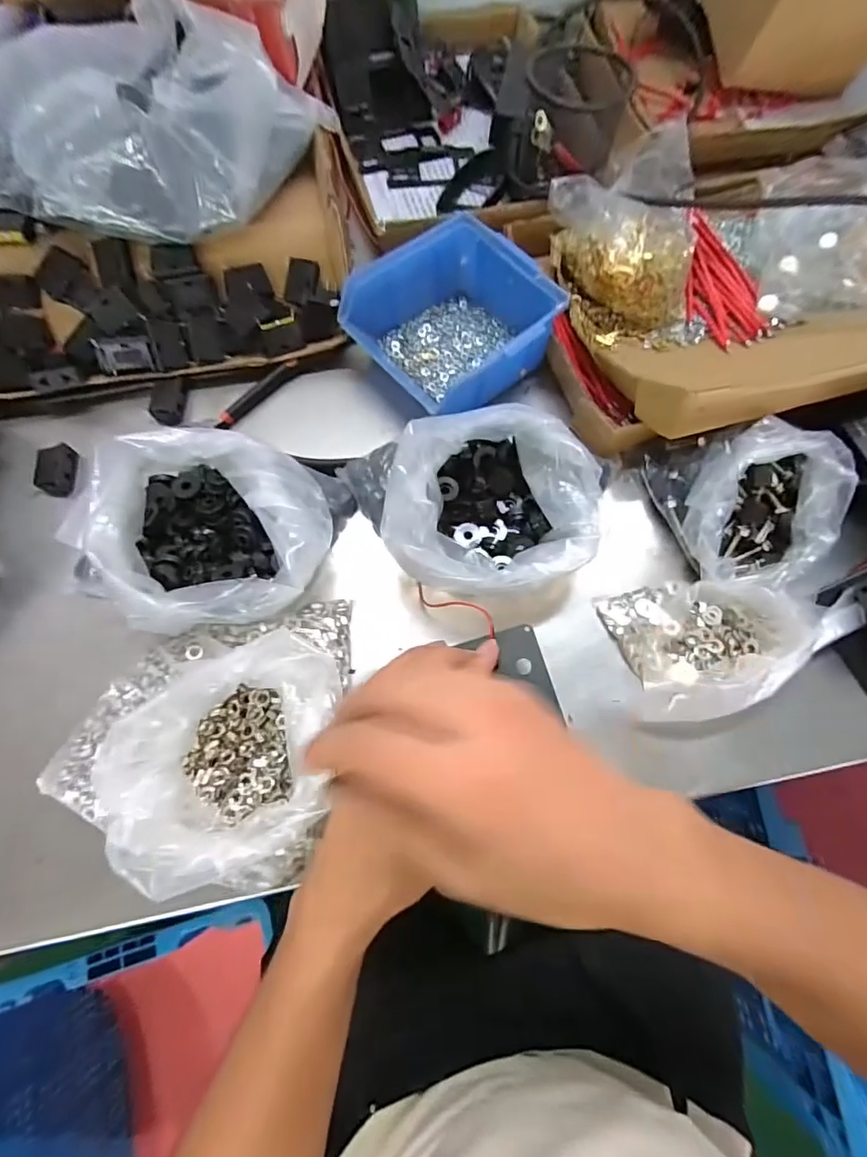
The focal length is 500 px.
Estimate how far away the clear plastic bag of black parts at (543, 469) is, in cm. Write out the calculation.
Edges: (384, 495), (601, 495)
True size ≈ 14.6 cm
Size in pixels = 601 - 384 = 217 px
Depth = focal length · true size / size in pixels = 500 · 14.6 / 217 = 33.6 cm
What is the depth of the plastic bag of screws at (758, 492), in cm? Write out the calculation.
Edges: (640, 476), (858, 476)
True size ≈ 14.9 cm
Size in pixels = 858 - 640 = 218 px
Depth = focal length · true size / size in pixels = 500 · 14.9 / 218 = 34.2 cm
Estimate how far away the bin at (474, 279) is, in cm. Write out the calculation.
Edges: (390, 251), (517, 384)
True size ≈ 14.6 cm
Size in pixels = √((517 - 390)² + (384 - 251)²) = 184 px
Depth = focal length · true size / size in pixels = 500 · 14.6 / 184 = 39.7 cm
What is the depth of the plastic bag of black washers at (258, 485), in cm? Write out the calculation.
Edges: (57, 533), (333, 533)
True size ≈ 17.6 cm
Size in pixels = 333 - 57 = 276 px
Depth = focal length · true size / size in pixels = 500 · 17.6 / 276 = 31.9 cm
